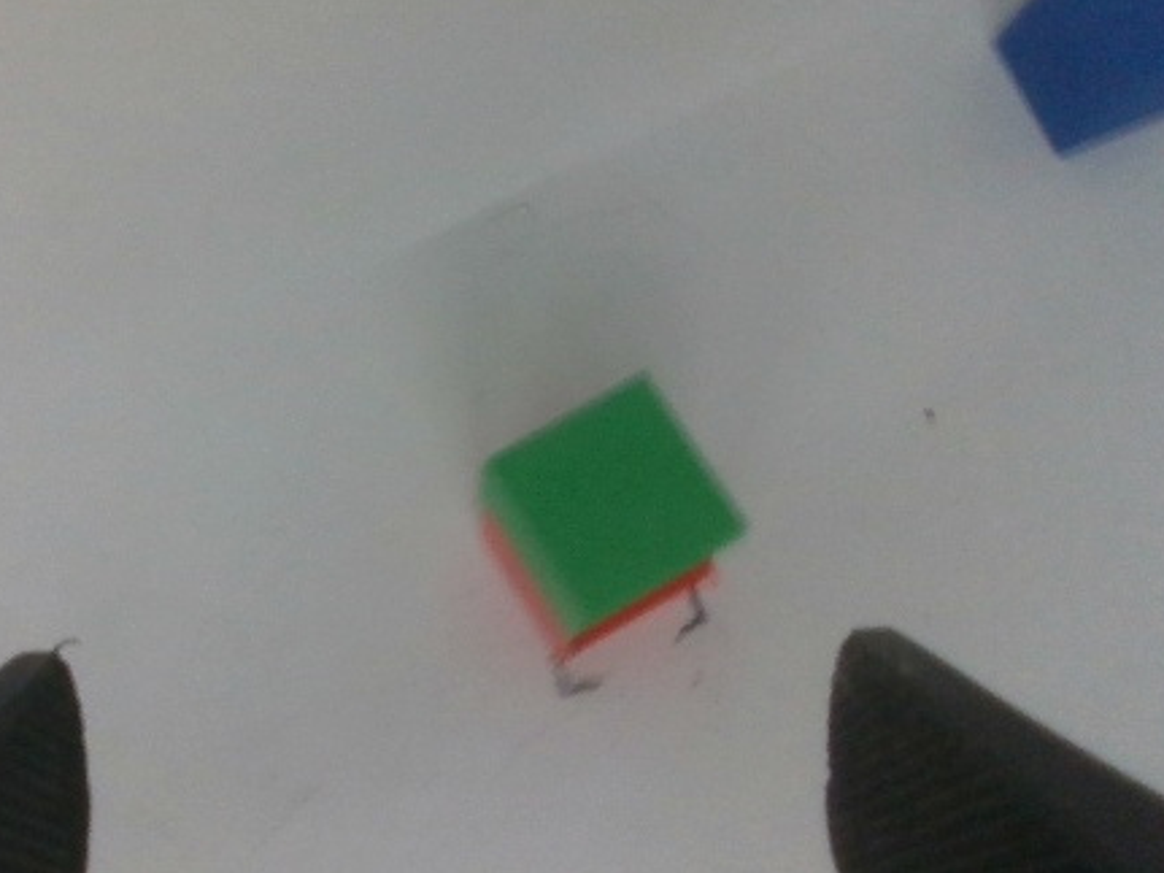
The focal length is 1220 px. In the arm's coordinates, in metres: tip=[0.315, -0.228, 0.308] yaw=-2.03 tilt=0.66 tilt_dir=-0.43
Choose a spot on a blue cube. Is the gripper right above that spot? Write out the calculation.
Blue cube: at (1135, 33)
Spot straight below the gripper: (466, 749)
Gap right in the picture ≈ 0.222 m
Gap up in the picture ≈ 0.211 m
Picture right, in the arm's axes = (cos(yaw), sin(yaw)) = (cos(-2.03), sin(-2.03)) = (-0.443, -0.896)
Picture up, in the arm's axes = (-sin(yaw), cos(yaw)) = (0.896, -0.443)
Move = gap right × picture right + gap up × picture up = 0.222 × (-0.443, -0.896) + 0.211 × (0.896, -0.443) = (0.091, -0.292) m
Goal = tip + move = (0.315, -0.228) + (0.091, -0.292) = (0.406, -0.520) m
Distance to move = √(0.091² + (-0.292)²) = 0.306 m
Lined up (within 0.02 m)? 0.306 ≥ 0.02, so no
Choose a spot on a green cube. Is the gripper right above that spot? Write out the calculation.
Green cube: at (614, 490)
Spot straight below the gripper: (466, 749)
Gap right in the picture ≈ 0.039 m
Gap up in the picture ≈ 0.061 m
Picture right, in the arm's axes = (cos(yaw), sin(yaw)) = (cos(-2.03), sin(-2.03)) = (-0.443, -0.896)
Picture up, in the arm's axes = (-sin(yaw), cos(yaw)) = (0.896, -0.443)
Move = gap right × picture right + gap up × picture up = 0.039 × (-0.443, -0.896) + 0.061 × (0.896, -0.443) = (0.037, -0.062) m
Goal = tip + move = (0.315, -0.228) + (0.037, -0.062) = (0.352, -0.290) m
Distance to move = √(0.037² + (-0.062)²) = 0.072 m
Lined up (within 0.02 m)? 0.072 ≥ 0.02, so no
